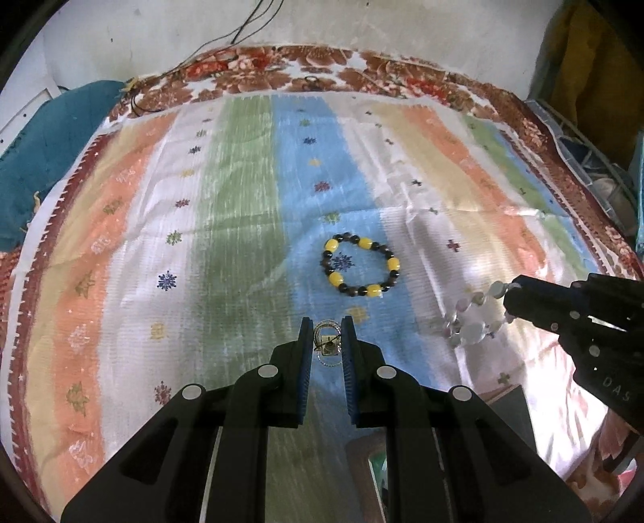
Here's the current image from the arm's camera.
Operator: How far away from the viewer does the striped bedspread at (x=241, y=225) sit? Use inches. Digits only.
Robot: 10.6
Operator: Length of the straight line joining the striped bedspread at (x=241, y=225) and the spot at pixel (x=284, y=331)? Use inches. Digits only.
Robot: 5.2
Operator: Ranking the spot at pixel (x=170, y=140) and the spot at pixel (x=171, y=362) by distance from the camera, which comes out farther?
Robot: spot at pixel (x=170, y=140)
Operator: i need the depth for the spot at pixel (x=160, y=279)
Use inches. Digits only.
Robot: 8.6
